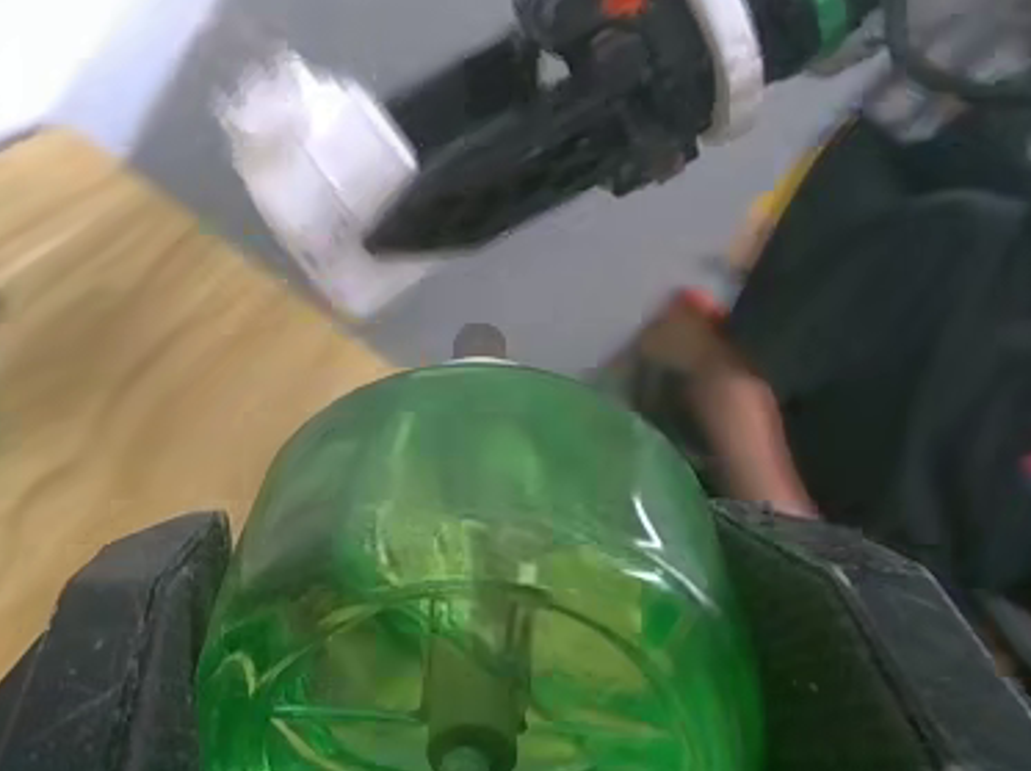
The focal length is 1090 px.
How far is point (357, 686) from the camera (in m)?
0.082
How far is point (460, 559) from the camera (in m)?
0.077
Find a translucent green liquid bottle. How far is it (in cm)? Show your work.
Location: (482, 717)
Edges: (201, 709), (732, 603)
Size in the image = √((732 - 201)² + (709 - 603)²) = 541 px
Physical size ≈ 4.1 cm
Distance = focal length · physical size / size in the image = 1090 · 4.1 / 541 = 8.3 cm
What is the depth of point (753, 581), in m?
0.085
